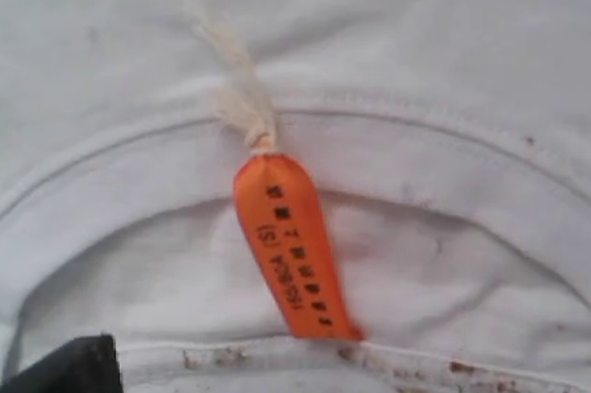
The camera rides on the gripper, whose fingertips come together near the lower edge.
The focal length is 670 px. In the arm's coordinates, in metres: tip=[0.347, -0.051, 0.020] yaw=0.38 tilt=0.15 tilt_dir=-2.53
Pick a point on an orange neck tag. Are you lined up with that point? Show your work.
Orange neck tag: pixel (294, 246)
Where the gripper would land: (405, 280)
Gap right in the picture ≈ -0.021 m
Gap up in the picture ≈ 0.014 m
Picture right, in the arm's axes = (cos(yaw), sin(yaw)) = (cos(0.38), sin(0.38)) = (0.929, 0.371)
Picture up, in the arm's axes = (-sin(yaw), cos(yaw)) = (-0.371, 0.929)
Move = gap right × picture right + gap up × picture up = -0.021 × (0.929, 0.371) + 0.014 × (-0.371, 0.929) = (-0.025, 0.005) m
Target = tip + move = (0.347, -0.051) + (-0.025, 0.005) = (0.322, -0.046) m
Length of the move = √((-0.025)² + 0.005²) = 0.025 m
Lined up (within 0.02 m)? 0.025 ≥ 0.02, so no
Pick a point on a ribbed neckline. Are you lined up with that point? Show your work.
Ribbed neckline: pixel (392, 374)
Where the gripper would land: (405, 280)
Gap right in the picture ≈ -0.002 m
Gap up in the picture ≈ -0.025 m
Picture right, in the arm's axes = (cos(yaw), sin(yaw)) = (cos(0.38), sin(0.38)) = (0.929, 0.371)
Picture up, in the arm's axes = (-sin(yaw), cos(yaw)) = (-0.371, 0.929)
Move = gap right × picture right + gap up × picture up = -0.002 × (0.929, 0.371) + (-0.025) × (-0.371, 0.929) = (0.007, -0.024) m
Target = tip + move = (0.347, -0.051) + (0.007, -0.024) = (0.354, -0.075) m
Length of the move = √(0.007² + (-0.024)²) = 0.025 m
Lined up (within 0.02 m)? 0.025 ≥ 0.02, so no
